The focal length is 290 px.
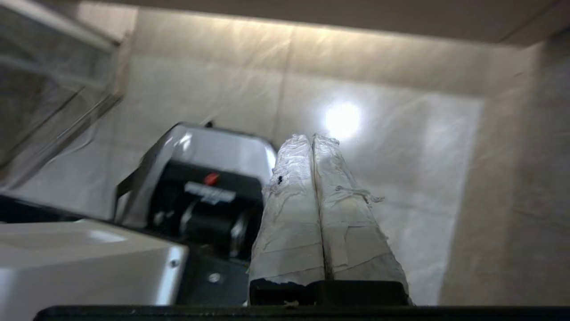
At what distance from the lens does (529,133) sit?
58.4cm

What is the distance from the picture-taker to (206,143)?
0.727 metres

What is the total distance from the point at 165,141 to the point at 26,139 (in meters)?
0.829

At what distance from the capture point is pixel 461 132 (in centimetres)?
82.3

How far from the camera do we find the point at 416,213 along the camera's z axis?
0.858m

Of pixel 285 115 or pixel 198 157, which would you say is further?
pixel 285 115

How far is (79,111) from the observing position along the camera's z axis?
1.073 metres

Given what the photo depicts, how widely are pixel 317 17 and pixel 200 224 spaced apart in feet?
1.990

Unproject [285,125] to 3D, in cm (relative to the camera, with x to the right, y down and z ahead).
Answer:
(-0.1, -11.1, 93.6)

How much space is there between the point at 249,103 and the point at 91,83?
0.612 metres

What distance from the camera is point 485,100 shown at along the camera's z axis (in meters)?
0.796

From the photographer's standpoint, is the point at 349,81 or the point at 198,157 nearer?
the point at 198,157

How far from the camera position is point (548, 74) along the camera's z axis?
0.554 meters

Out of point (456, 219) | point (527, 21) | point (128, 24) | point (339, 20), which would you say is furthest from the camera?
point (128, 24)

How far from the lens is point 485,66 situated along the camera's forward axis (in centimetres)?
80.5

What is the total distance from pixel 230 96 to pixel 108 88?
1.475 ft

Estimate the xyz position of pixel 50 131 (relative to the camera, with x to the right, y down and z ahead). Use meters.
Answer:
(-0.918, -0.108, 1.117)
